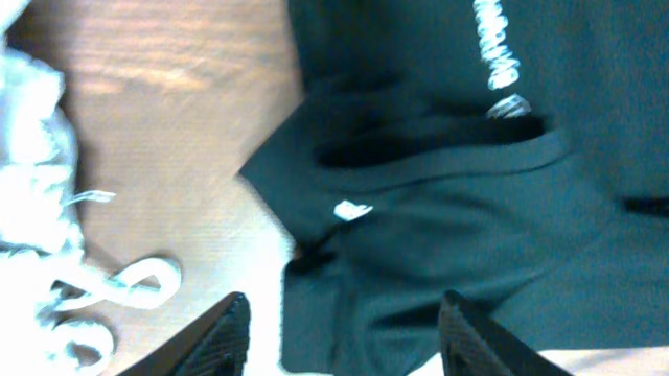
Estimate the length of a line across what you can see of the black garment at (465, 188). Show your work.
True span ≈ 21.9 cm
Opposite edges: (255, 188), (600, 188)
Span in pixels = 600 − 255 = 345 px
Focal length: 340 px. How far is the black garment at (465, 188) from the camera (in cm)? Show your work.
Distance from the camera = focal length × true span / span in pixels = 340 × 21.9 / 345 = 21.6 cm
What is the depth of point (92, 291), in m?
0.219
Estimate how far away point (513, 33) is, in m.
0.216
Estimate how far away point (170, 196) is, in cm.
22.7
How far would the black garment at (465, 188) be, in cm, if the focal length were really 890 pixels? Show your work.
Distance from the camera = focal length × true span / span in pixels = 890 × 21.9 / 345 = 56.5 cm
